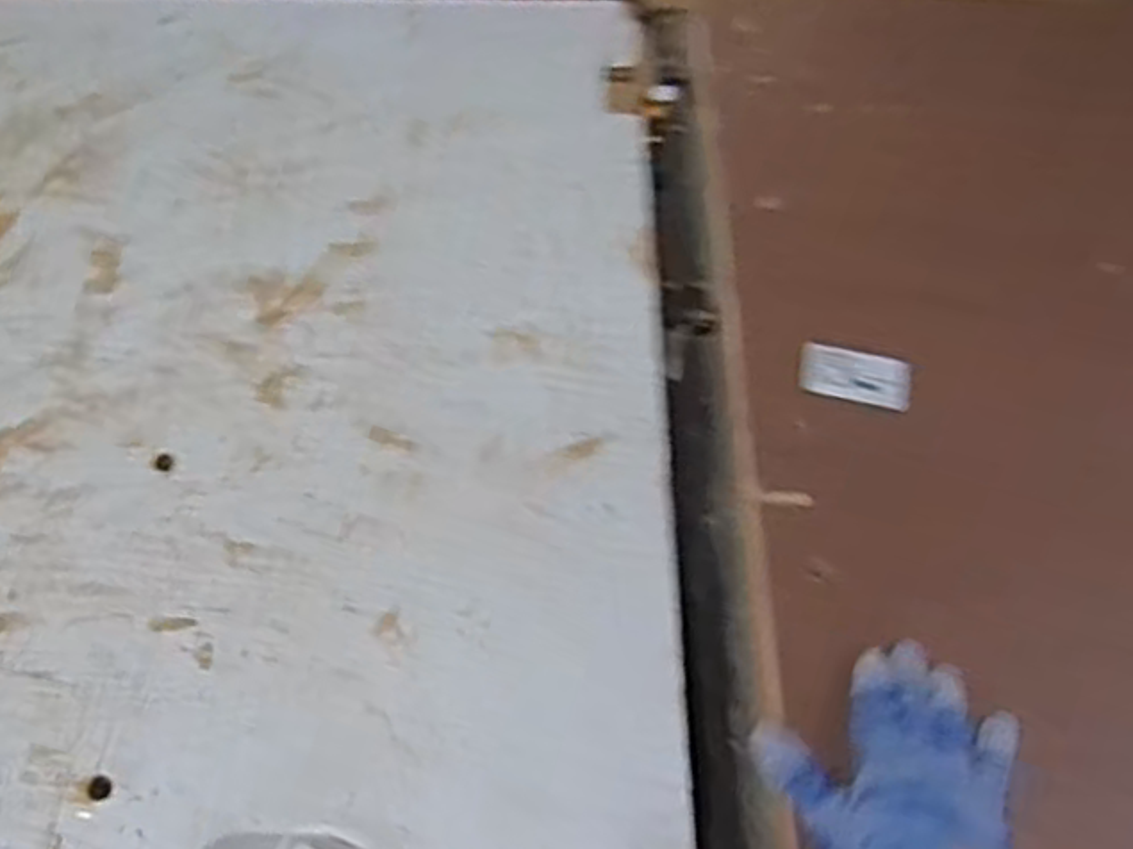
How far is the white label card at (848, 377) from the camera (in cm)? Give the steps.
Edges: (798, 368), (911, 391)
True size ≈ 7.3 cm
Size in the image = √((911 − 798)² + (391 − 368)²) = 115 px
Focal length ≈ 1120 px
Distance = focal length × true size ÷ size in the image = 1120 × 7.3 ÷ 115 = 71.1 cm
